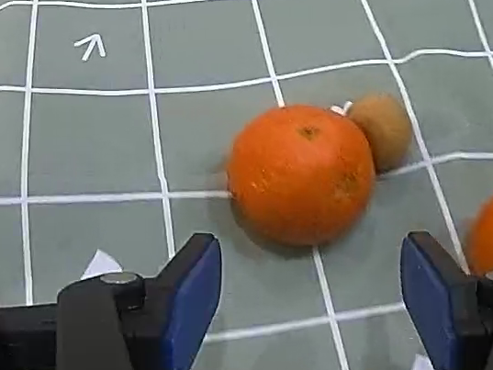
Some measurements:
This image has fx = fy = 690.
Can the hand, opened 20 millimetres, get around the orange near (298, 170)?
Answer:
No
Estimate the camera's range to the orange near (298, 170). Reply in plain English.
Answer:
The camera sees the orange near (298, 170) at a depth of 20.3 centimetres.
